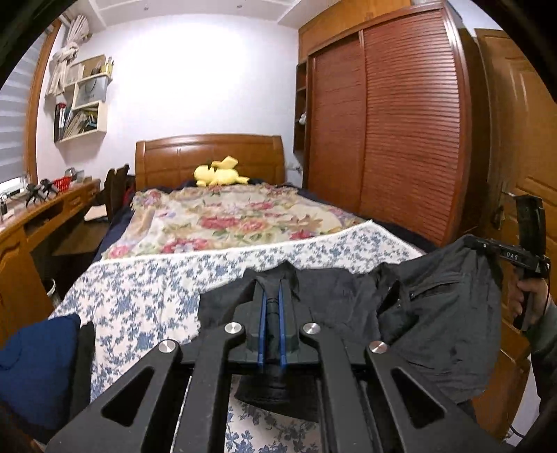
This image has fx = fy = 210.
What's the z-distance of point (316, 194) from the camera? 1779 millimeters.
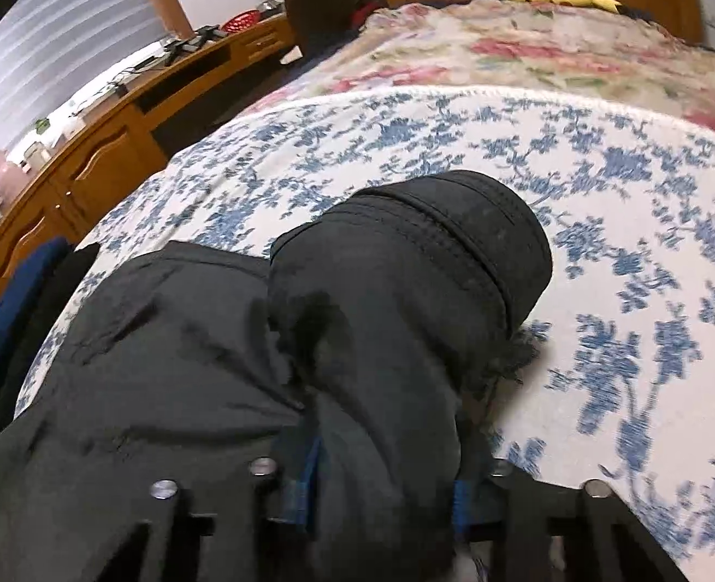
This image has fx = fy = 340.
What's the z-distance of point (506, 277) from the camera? 95 millimeters.
